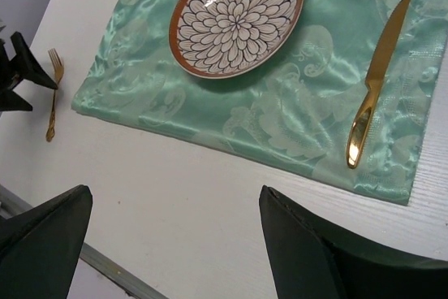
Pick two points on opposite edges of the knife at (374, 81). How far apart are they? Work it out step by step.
Physical size ≈ 20.6 cm
Edge pixels: (348, 166), (399, 1)
Size in pixels = √((399 - 348)² + (166 - 1)²) = 173 px
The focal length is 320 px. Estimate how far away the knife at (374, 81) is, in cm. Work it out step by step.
Depth = focal length · physical size / size in pixels = 320 · 20.6 / 173 = 38.1 cm
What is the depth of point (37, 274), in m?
0.10
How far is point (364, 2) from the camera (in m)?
0.39
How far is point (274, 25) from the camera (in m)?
0.44
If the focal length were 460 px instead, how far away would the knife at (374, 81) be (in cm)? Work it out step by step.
Depth = focal length · physical size / size in pixels = 460 · 20.6 / 173 = 54.8 cm
